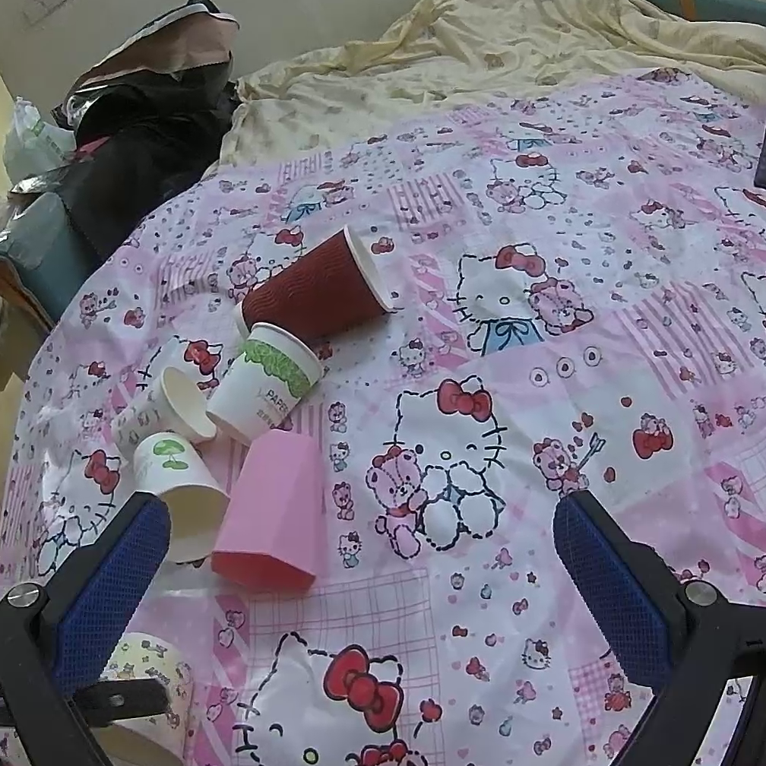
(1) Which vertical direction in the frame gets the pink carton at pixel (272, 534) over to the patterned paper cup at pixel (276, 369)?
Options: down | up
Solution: up
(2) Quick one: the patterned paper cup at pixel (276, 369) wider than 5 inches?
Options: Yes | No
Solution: No
